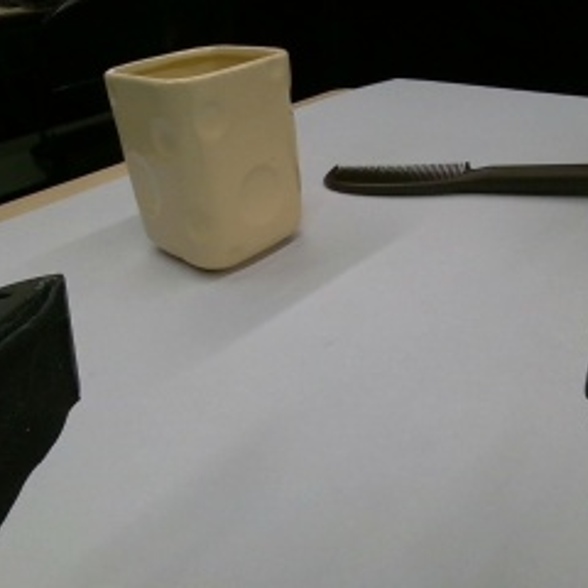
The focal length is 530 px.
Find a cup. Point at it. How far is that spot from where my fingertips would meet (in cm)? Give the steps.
Where the fingertips would meet: at (341, 303), depth ≈ 11.2 cm
Cup: at (202, 106), depth ≈ 25.8 cm
Forward = object depth - fingertip depth = 25.8 - 11.2 = 14.6 cm
Right of the fingertips ≈ -5.5 cm
Down from the fingertips ≈ -9.3 cm
Total distance = √(forward² + right² + down²) = √(14.6² + (-5.5)² + (-9.3)²) = 18.2 cm
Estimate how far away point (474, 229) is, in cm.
33.8
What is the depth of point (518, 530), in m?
0.167
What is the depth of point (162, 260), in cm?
33.8
